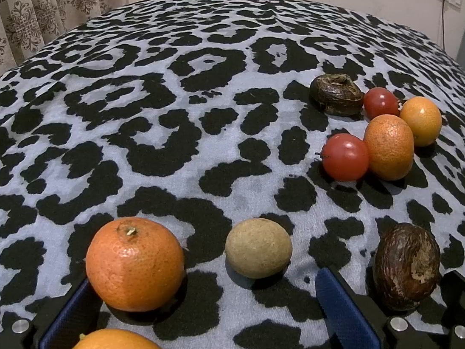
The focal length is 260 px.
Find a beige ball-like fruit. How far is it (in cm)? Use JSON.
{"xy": [257, 245], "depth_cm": 9.8}
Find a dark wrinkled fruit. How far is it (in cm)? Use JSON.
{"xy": [408, 253], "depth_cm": 8.7}
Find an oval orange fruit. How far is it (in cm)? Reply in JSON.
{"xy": [135, 257], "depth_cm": 8.6}
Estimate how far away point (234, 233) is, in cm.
10.3
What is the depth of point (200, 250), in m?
0.118
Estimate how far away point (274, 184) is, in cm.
13.8
